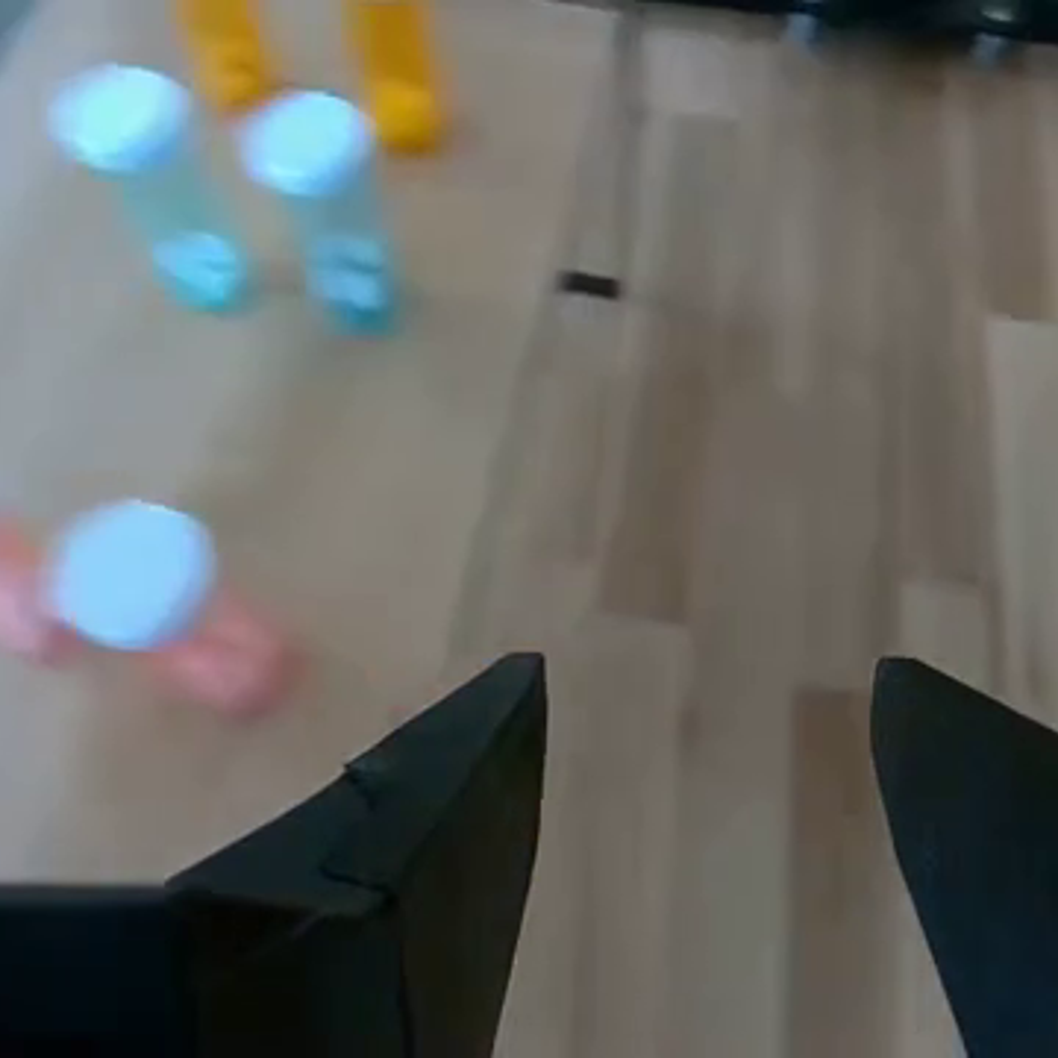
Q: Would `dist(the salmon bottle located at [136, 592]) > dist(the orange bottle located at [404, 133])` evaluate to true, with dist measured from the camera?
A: no
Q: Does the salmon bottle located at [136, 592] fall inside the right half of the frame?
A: no
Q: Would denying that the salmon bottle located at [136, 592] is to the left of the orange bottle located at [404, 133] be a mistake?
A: yes
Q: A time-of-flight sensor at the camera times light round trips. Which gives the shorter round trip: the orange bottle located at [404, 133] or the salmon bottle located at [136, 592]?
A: the salmon bottle
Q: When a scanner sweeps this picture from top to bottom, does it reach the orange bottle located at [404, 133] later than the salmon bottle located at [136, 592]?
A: no
